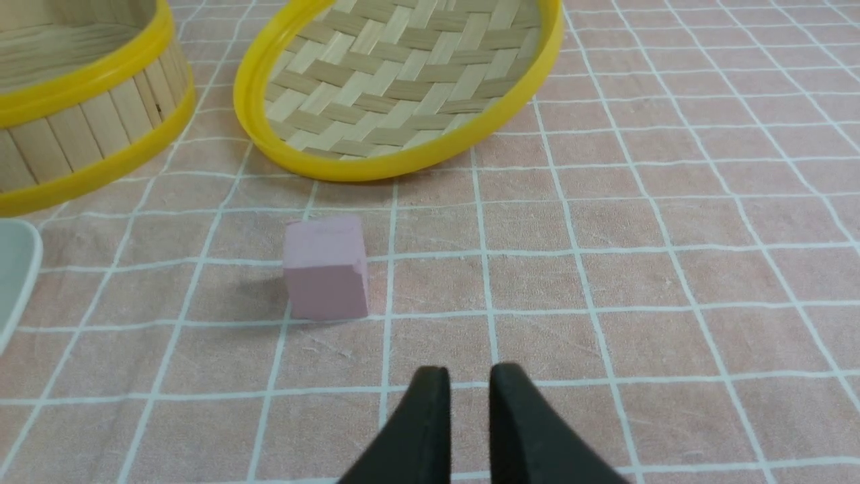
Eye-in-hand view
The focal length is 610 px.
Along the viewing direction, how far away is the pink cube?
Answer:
27.6 cm
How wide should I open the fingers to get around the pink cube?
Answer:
3.6 cm
